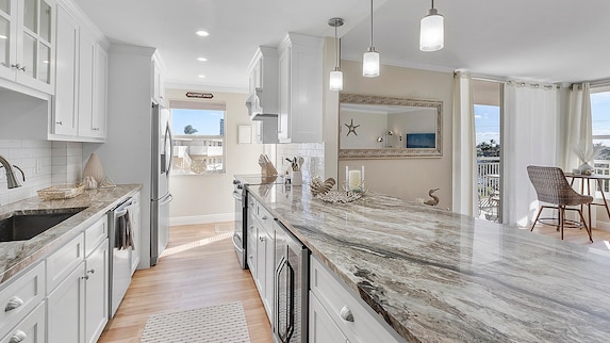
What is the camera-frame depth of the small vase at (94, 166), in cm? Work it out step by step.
Opposite edges: (96, 153), (96, 182)
Actual span parallel to the image plane ≈ 27.8 cm
Span in pixels = 182 - 153 = 29 px
Focal length ≈ 310 px
Distance = focal length · actual span / span in pixels = 310 · 27.8 / 29 = 297.2 cm
